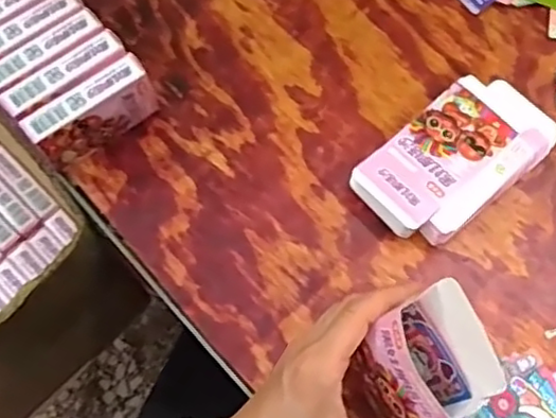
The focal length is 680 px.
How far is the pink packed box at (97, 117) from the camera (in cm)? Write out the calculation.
Endpoints: (36, 145), (149, 77)
Actual span ≈ 9.9 cm
Span in the image = √((149 − 36)² + (145 − 77)²) = 132 px
Distance from the camera = focal length × actual span / span in the image = 680 × 9.9 / 132 = 51.0 cm
